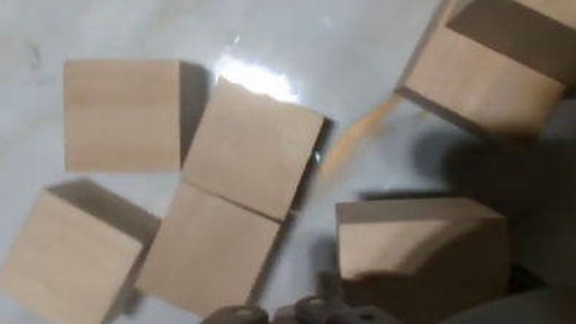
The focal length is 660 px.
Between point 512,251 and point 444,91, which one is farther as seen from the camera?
point 512,251

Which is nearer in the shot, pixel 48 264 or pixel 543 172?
pixel 48 264

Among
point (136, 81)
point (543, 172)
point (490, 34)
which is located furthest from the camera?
point (543, 172)

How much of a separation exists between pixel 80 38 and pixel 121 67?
0.206ft

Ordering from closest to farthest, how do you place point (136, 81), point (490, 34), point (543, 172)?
1. point (490, 34)
2. point (136, 81)
3. point (543, 172)

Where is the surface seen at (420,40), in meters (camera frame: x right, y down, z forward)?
(0.063, -0.058, 0.311)

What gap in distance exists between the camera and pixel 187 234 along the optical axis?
0.288 m

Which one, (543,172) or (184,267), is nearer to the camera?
(184,267)

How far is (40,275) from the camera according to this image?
0.293m

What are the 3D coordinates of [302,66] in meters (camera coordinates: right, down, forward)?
(0.007, -0.048, 0.329)

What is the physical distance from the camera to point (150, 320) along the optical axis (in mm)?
340

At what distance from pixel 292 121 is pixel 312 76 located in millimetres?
53

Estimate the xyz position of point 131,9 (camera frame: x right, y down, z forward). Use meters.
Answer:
(-0.079, -0.077, 0.332)

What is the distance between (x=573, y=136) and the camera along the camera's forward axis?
32.4cm

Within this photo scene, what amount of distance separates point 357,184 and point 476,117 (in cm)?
8.1

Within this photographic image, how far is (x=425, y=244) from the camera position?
0.604ft

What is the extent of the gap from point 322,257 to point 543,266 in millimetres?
110

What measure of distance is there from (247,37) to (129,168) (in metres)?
0.091

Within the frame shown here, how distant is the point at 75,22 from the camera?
33.4cm

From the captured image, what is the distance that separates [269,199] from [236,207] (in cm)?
1.4

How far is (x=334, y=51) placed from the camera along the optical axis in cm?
32.8

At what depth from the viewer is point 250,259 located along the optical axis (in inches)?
11.31

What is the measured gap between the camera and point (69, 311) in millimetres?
293
